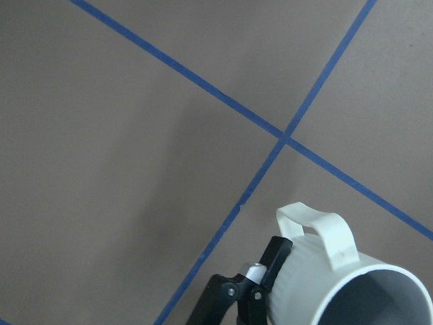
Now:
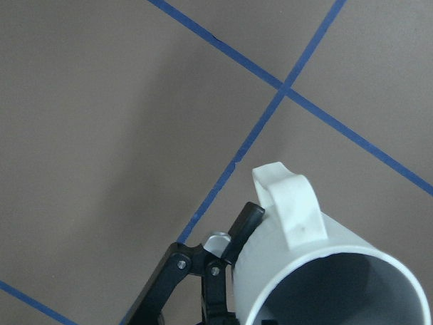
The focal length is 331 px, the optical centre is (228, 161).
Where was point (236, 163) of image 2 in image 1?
[241, 205]
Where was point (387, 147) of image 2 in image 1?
[379, 190]
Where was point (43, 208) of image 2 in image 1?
[55, 252]
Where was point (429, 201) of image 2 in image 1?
[419, 238]
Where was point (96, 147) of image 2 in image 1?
[109, 193]
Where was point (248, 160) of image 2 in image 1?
[252, 203]
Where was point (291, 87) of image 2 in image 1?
[291, 136]
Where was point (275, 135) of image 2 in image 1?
[277, 179]
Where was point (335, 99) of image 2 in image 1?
[330, 146]
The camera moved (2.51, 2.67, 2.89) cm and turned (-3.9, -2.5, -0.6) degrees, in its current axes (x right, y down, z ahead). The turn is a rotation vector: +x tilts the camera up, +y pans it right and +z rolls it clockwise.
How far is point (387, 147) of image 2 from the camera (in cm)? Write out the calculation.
Same point in image 1: (379, 190)
Lens distortion: small
Without the rotation = (379, 190) rotated by (3.9, 2.5, 0.6) degrees = (396, 169)
Shift in y = 169 − 147 = 22 px
Pixels from centre = 169 − 161 = 8 px
Depth = (focal length × move down − pixels from centre × move ahead) / shift = (331 × 2.67 − 8 × 2.89) / 22 = (883.77 − 23.12) / 22 = 860.65 / 22 = 39.1 cm
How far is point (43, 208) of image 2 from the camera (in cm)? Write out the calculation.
Same point in image 1: (55, 252)
Lens distortion: small
Without the rotation = (55, 252) rotated by (3.9, 2.5, 0.6) degrees = (75, 225)
Shift in x = 75 − 43 = 32 px
Pixels from centre = 75 − 228 = -153 px
Depth = (focal length × move right − pixels from centre × move ahead) / shift = (331 × 2.51 − (-153) × 2.89) / 32 = (830.81 − (-442.17)) / 32 = 1272.98 / 32 = 39.8 cm
